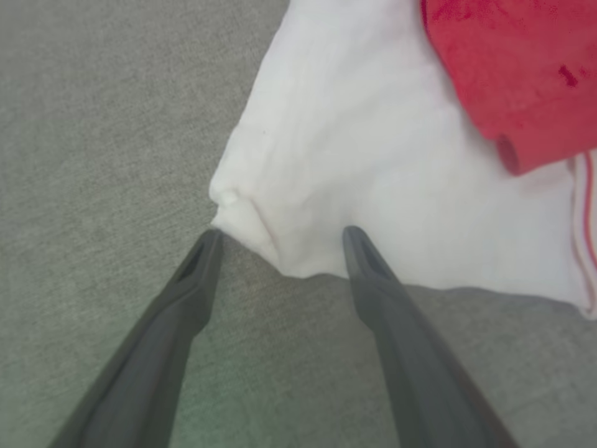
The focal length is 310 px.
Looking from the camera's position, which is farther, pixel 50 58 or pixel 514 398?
pixel 50 58

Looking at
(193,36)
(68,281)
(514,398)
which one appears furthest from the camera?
(193,36)

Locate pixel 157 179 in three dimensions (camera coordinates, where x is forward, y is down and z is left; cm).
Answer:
(12.0, -1.8, 5.6)

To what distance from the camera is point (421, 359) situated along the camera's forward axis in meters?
0.062

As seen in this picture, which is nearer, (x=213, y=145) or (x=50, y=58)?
(x=213, y=145)

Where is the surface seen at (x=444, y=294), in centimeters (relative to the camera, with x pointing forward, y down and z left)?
(10.2, 2.4, -4.9)

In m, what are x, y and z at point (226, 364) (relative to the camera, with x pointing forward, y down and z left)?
(0.102, 0.047, 0.024)

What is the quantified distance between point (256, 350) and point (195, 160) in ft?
0.246

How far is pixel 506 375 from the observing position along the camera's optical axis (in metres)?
0.094

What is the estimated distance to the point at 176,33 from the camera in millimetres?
140

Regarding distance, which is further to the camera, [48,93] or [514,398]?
[48,93]

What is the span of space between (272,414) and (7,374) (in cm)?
10.1

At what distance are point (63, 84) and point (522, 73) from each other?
197 mm

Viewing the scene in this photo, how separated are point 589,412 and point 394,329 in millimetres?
80

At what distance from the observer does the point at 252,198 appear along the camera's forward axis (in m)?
0.111

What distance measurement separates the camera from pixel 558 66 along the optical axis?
0.100 meters

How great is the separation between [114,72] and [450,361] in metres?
0.172

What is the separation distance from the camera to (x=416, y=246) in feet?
0.342

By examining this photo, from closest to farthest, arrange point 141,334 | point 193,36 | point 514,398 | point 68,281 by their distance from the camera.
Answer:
point 141,334 < point 514,398 < point 68,281 < point 193,36

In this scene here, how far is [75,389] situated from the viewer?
0.346 ft

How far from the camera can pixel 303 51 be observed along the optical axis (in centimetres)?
12.0

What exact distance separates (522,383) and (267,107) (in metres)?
0.129

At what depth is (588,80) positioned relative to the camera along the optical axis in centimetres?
9.6
